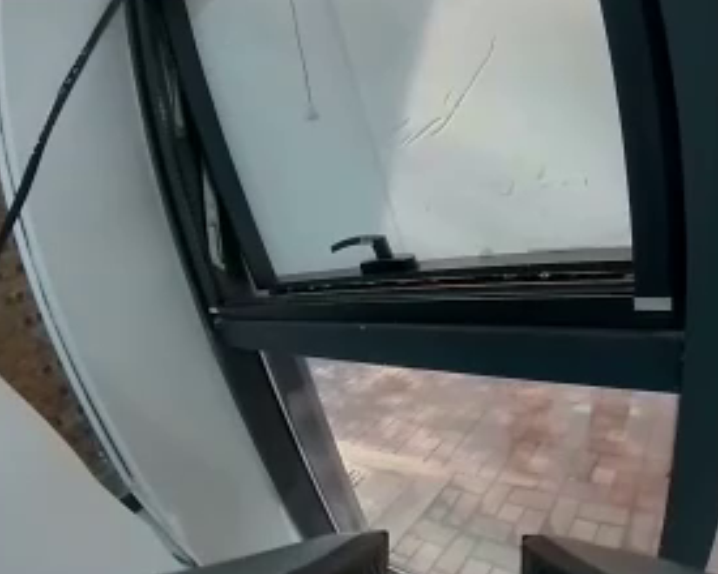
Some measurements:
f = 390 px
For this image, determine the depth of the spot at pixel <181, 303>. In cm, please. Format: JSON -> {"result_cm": 82.1}
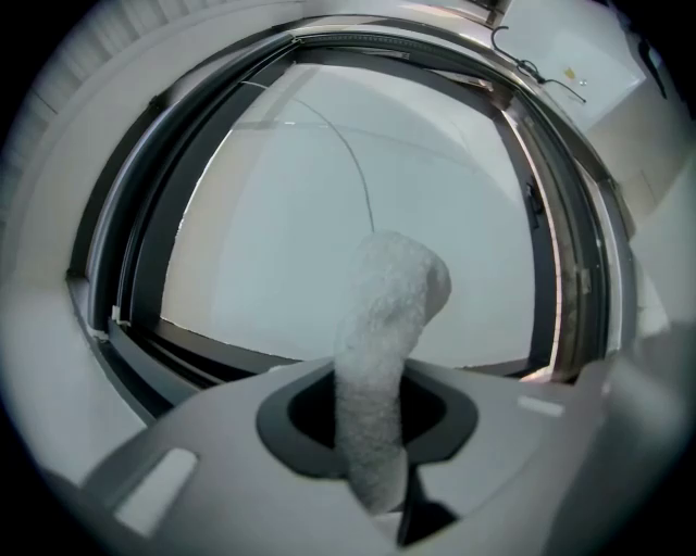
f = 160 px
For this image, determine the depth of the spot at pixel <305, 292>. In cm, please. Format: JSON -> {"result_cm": 20.7}
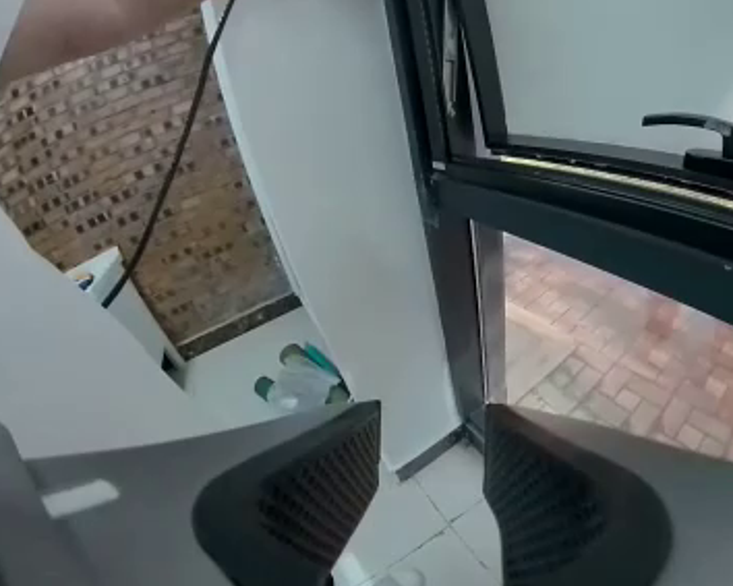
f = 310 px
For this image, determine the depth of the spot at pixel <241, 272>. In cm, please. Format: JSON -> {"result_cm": 167.3}
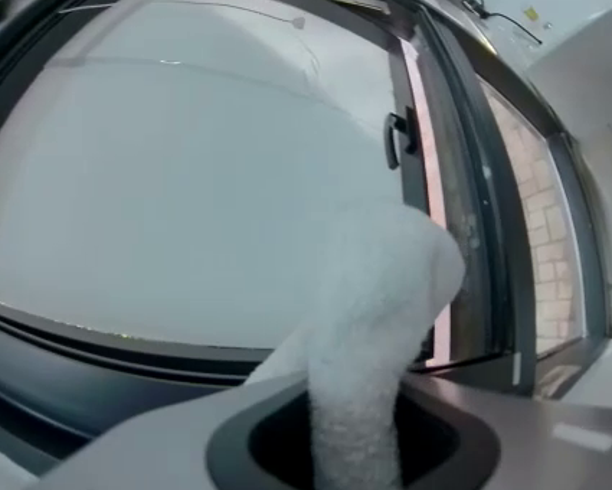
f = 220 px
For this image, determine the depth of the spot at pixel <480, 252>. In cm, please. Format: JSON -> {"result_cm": 19.9}
